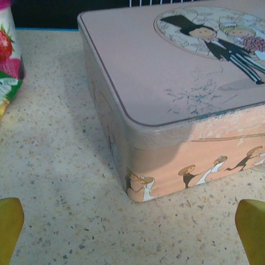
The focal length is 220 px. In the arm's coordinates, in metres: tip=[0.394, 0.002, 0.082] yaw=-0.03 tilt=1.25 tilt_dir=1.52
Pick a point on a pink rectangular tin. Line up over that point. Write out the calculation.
Pink rectangular tin: pixel (180, 83)
Where the gripper would land: (124, 257)
Offset right in the picture ≈ 0.033 m
Offset up in the picture ≈ 0.078 m
Picture right, in the arm's axes = (cos(yaw), sin(yaw)) = (cos(-0.03), sin(-0.03)) = (1.000, -0.030)
Picture up, in the arm's axes = (-sin(yaw), cos(yaw)) = (0.030, 1.000)
Move = offset right · picture right + offset up · picture up = 0.033 · (1.000, -0.030) + 0.078 · (0.030, 1.000) = (0.035, 0.077) m
Target = tip + move = (0.394, 0.002) + (0.035, 0.077) = (0.429, 0.079) m
Distance to move = √(0.035² + 0.077²) = 0.085 m
Already lined up (within 0.02 m)? 0.085 ≥ 0.02, so no
